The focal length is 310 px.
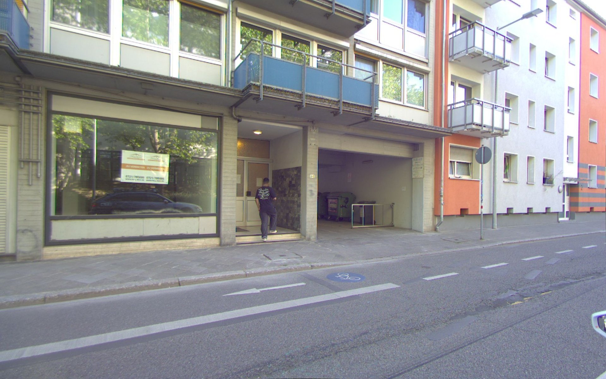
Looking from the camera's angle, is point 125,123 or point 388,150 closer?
point 125,123

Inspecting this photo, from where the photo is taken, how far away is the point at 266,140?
1163 cm

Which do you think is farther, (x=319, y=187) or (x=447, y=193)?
(x=319, y=187)

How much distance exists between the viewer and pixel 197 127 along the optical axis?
315 inches

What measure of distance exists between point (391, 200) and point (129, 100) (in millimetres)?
10423

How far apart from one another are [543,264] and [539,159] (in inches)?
477

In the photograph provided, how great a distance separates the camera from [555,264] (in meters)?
6.94

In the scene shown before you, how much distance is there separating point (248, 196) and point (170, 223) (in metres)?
3.71

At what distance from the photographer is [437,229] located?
12.2m

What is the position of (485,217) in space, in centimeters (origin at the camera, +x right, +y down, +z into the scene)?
(843, 124, 1425)

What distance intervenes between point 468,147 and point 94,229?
1409 centimetres

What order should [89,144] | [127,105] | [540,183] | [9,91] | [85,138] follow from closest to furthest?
[9,91] → [127,105] → [85,138] → [89,144] → [540,183]

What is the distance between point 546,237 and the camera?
11461 millimetres

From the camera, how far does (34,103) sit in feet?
20.5

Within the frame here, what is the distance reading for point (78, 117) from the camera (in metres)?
7.03

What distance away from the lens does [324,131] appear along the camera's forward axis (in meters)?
10.4

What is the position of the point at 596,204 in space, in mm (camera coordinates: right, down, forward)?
(19343, 969, 20299)

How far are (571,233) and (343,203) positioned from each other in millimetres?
9623

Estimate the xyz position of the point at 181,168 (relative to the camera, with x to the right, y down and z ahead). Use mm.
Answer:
(-5233, -862, 13416)

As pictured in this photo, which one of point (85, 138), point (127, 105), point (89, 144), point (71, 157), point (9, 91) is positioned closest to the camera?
point (9, 91)

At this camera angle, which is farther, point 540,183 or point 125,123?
point 540,183

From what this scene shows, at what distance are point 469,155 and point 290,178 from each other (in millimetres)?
8704

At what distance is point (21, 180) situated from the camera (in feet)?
20.4
